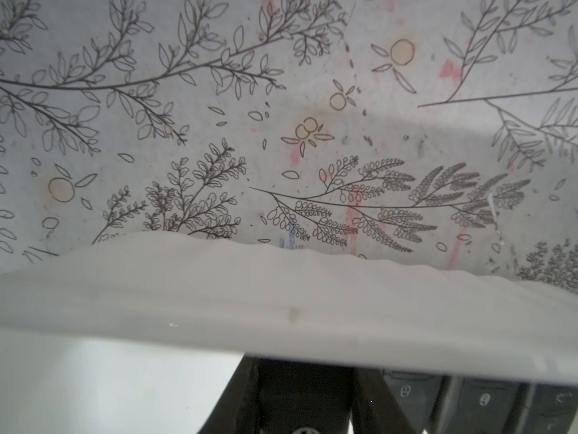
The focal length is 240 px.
> How far from the camera would you say the spot at x=210, y=94 is (centimetres)?
9
> For this image, determine the depth of the spot at x=83, y=213. Give it in centimetres.
10
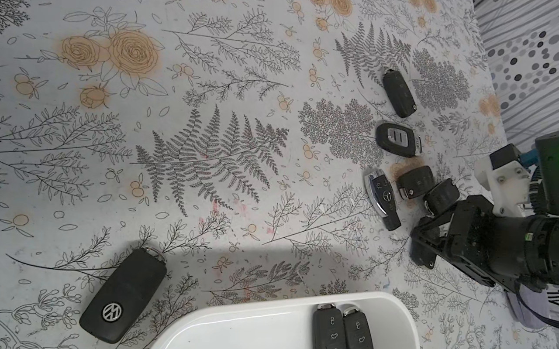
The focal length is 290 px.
> How far from the camera would you say the spot at x=185, y=304 is (centimetres)?
25
> For this image, determine the depth of the spot at x=108, y=17. Give it in centimetres.
29
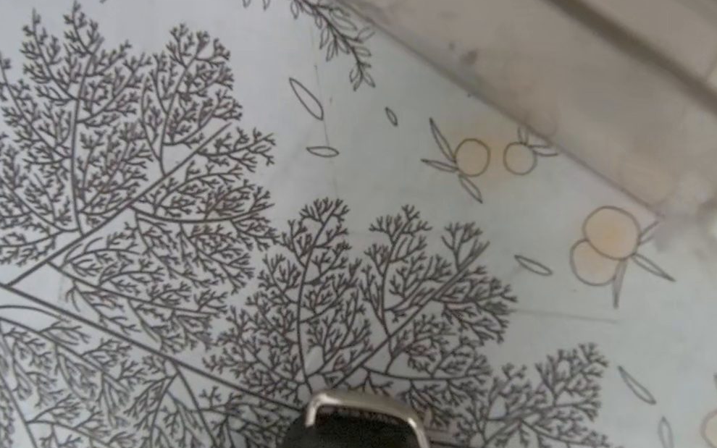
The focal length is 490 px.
> How far from the camera would you say the spot at x=119, y=3 is (centimetres)?
9
> For this image, determine the depth of the spot at x=290, y=382. Give it in centimetres.
9
